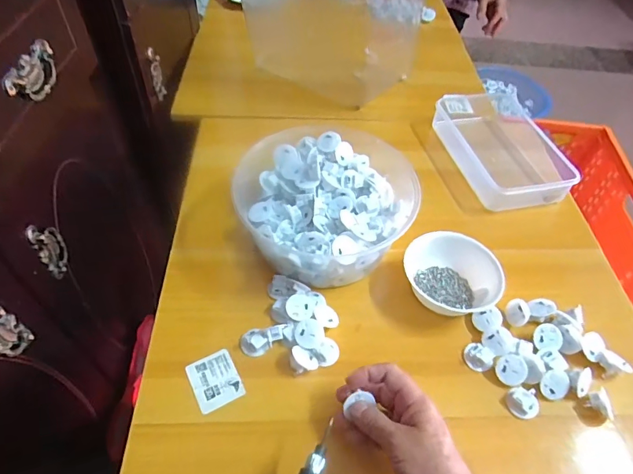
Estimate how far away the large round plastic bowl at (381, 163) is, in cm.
59.5
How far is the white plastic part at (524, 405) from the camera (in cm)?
48.0
